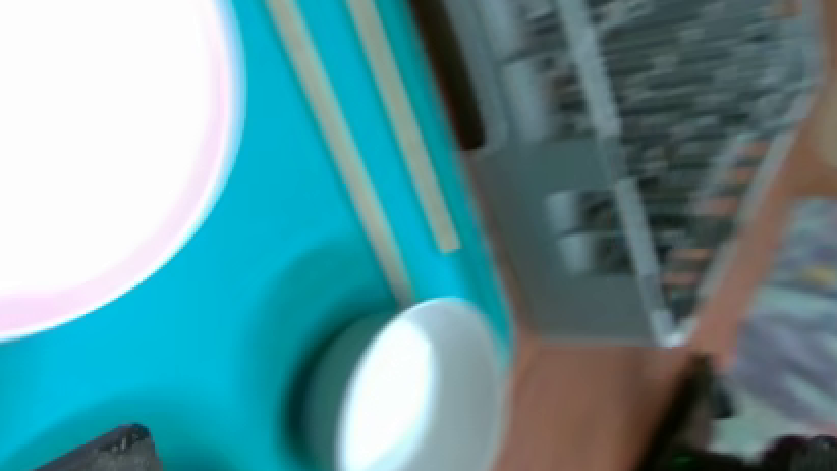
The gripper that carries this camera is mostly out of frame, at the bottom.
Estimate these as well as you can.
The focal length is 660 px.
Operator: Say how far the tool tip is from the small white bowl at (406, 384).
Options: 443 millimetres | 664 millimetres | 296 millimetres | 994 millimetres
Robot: 296 millimetres
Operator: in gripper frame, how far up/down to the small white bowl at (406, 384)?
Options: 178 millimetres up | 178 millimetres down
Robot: 178 millimetres down
